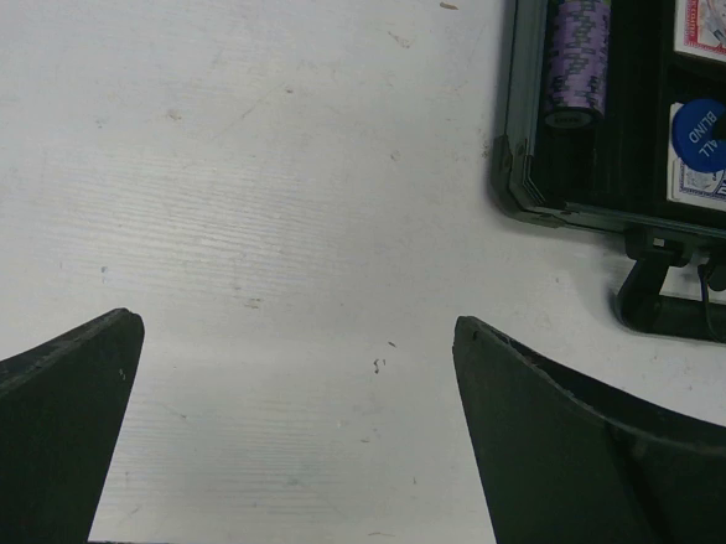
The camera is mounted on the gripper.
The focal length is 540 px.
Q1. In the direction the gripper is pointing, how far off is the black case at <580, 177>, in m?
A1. It's 0.174 metres.

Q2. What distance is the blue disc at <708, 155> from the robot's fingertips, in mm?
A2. Around 333 millimetres to the blue disc at <708, 155>.

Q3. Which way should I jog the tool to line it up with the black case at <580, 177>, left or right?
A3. Right!

